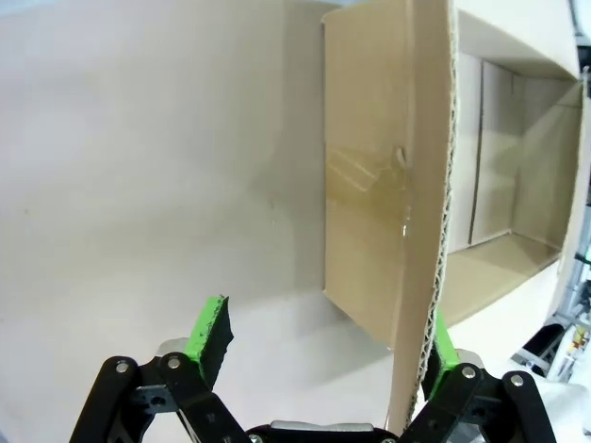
- depth of the spot at (322, 367)
Answer in millimeters.
- 348 millimeters
- Distance of the spot at (384, 395) from the lens in millimeters?
- 414 millimeters
- Tell me the distance from the camera to the spot at (500, 306). Answer in millimeters.
- 254 millimeters
- The spot at (270, 7) is less than 500 millimeters from camera, true?
- Yes
